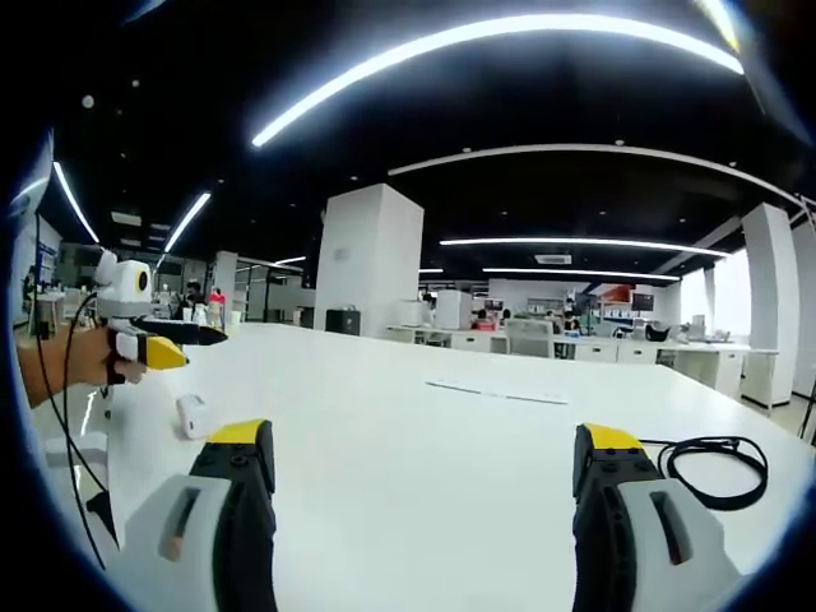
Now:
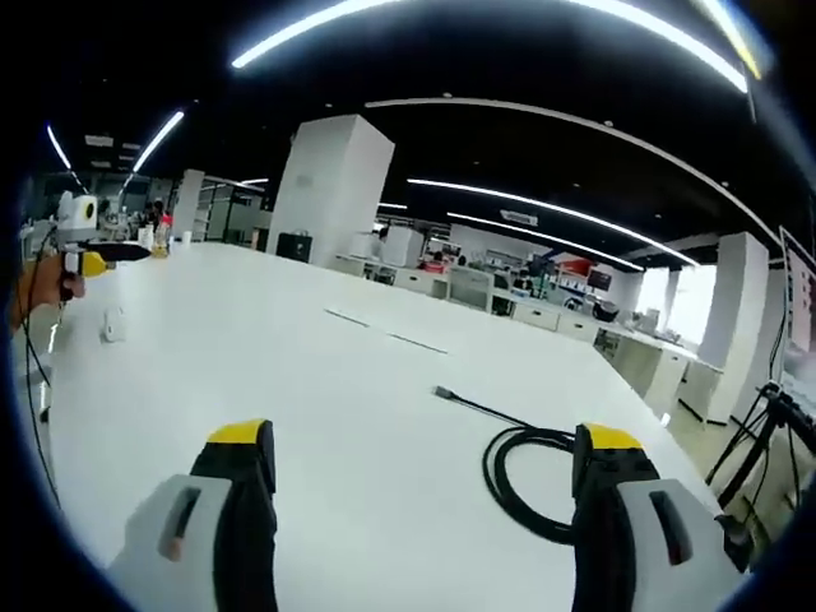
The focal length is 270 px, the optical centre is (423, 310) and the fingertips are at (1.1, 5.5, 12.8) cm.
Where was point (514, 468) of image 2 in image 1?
[683, 475]
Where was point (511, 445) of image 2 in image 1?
[673, 458]
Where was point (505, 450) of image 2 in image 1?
[673, 464]
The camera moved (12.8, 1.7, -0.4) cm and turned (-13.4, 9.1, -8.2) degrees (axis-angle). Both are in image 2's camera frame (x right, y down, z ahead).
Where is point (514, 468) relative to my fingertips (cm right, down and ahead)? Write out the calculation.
Match in image 1: (683, 475)
Lens distortion: too large to triangulate
Estimated depth ≈ 20.5 cm
Right of the camera ≈ 8.3 cm
Down from the camera ≈ 14.5 cm
Offset = (right, down, depth) − fingertips = (8.3, 14.5, 20.5) − (1.1, 5.5, 12.8) = (7.2, 9.0, 7.7) cm
Between the fingers? no
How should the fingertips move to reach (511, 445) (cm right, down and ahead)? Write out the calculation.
Match in image 1: (673, 458)
Lens distortion: too large to triangulate
Estimated depth ≈ 23.1 cm
Right of the camera ≈ 8.7 cm
Down from the camera ≈ 13.3 cm
Offset = (right, down, depth) − fingertips = (8.7, 13.3, 23.1) − (1.1, 5.5, 12.8) = (7.6, 7.8, 10.3) cm
Between the fingers? no
